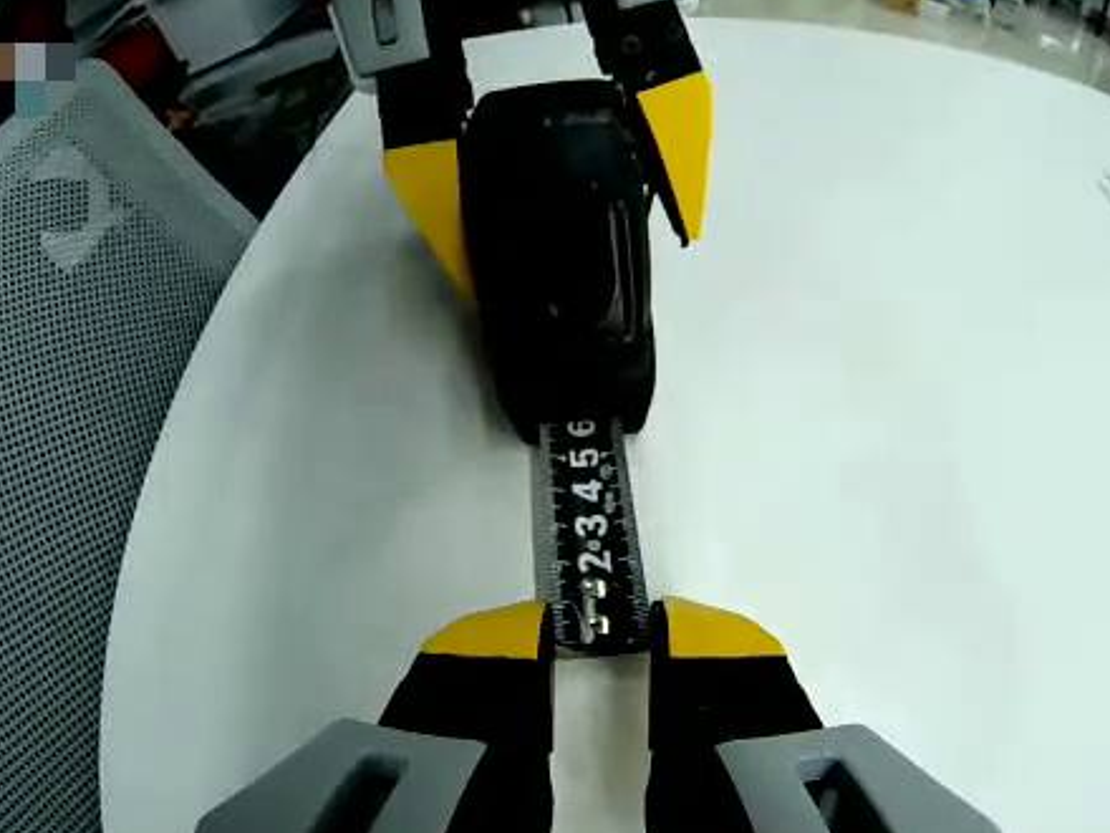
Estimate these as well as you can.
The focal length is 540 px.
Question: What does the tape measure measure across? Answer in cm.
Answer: About 2.5 cm

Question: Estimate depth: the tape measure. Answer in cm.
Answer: About 13.0 cm

